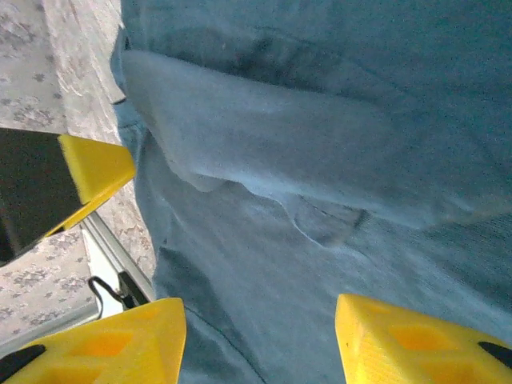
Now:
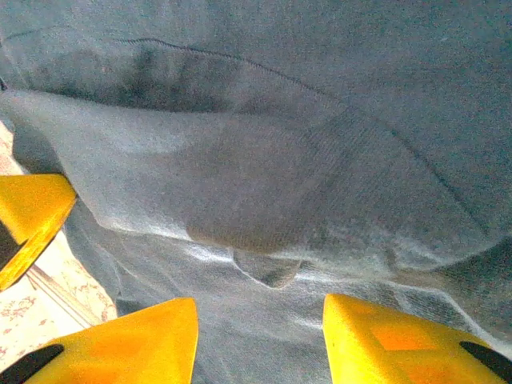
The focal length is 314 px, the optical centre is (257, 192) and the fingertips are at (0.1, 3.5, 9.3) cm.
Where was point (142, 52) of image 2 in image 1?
[262, 37]
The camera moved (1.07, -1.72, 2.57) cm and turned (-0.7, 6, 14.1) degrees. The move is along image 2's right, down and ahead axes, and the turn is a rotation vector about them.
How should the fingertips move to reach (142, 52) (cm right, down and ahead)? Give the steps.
In image 1: (262, 37)
Lens distortion: small
Corrected for the turn = (262, 37) rotated by (0.7, -6, -14.1) degrees = (190, 38)
Parallax in x = 190 - 142 = 48 px
Pixels from centre = 190 - 257 = -67 px
Depth = (focal length * move right - pixels from centre * move ahead) / parallax = (314 * 1.07 - (-67) * 2.57) / 48 = (335.98 - (-172.19)) / 48 = 508.17 / 48 = 10.6 cm
Right of the camera = (x - centre x) * depth / focal length = (142 - 257) * 10.6 / 314 = -3.9 cm
Down from the camera = (y - centre y) * depth / focal length = (52 - 192) * 10.6 / 314 = -4.7 cm
Offset = (right, down, depth) - fingertips = (-3.9, -4.7, 10.6) - (0.1, 3.5, 9.3) = (-4.0, -8.2, 1.3) cm
Between the fingers? no
